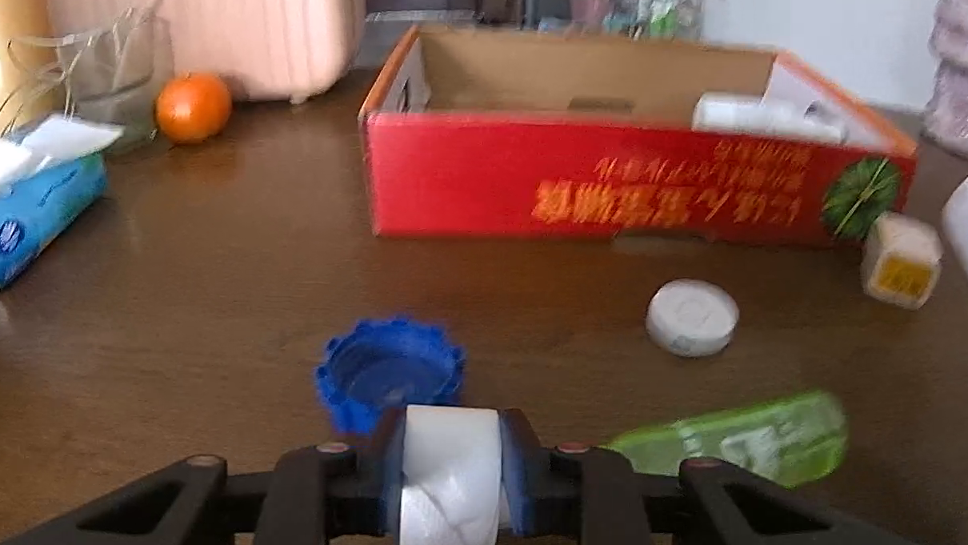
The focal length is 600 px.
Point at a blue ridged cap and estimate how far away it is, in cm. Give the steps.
Pixel: (391, 370)
Edges: (318, 394), (458, 345)
Apparent size = √((458 − 318)² + (394 − 345)²) = 148 px
Actual size ≈ 5.5 cm
Depth = focal length × actual size ÷ apparent size = 600 × 5.5 ÷ 148 = 22.3 cm
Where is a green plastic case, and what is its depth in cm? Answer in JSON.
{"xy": [755, 434], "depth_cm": 17.0}
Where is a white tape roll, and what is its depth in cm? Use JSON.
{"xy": [451, 490], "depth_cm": 11.8}
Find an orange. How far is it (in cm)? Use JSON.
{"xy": [193, 108], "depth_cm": 43.2}
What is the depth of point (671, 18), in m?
1.778
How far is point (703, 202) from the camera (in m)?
0.304
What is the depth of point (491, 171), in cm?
30.0
